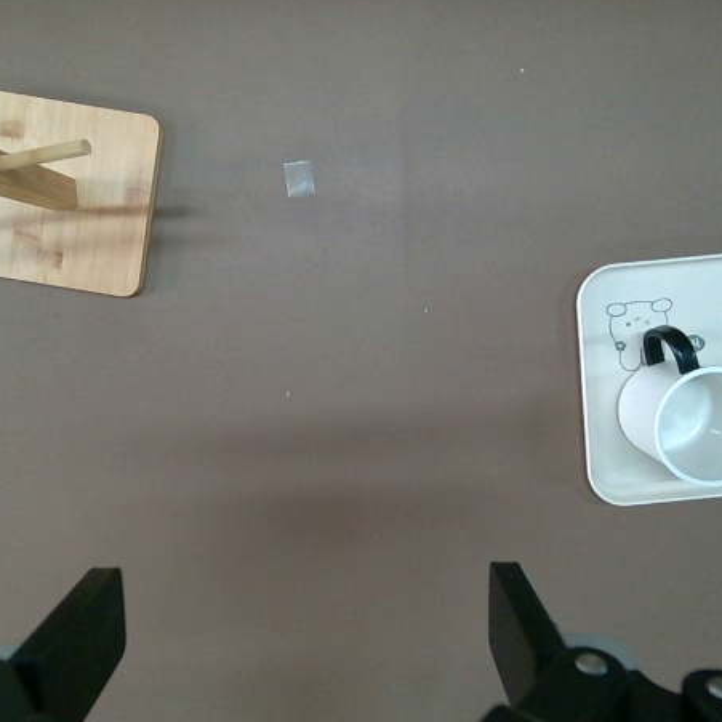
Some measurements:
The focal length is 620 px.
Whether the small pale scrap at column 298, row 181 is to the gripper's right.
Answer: No.
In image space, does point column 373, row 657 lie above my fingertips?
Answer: No.
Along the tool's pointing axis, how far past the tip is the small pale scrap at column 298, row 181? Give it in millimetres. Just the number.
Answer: 399
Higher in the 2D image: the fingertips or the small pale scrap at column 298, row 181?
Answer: The small pale scrap at column 298, row 181.
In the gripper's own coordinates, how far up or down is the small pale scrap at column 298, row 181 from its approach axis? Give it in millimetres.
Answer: up 172
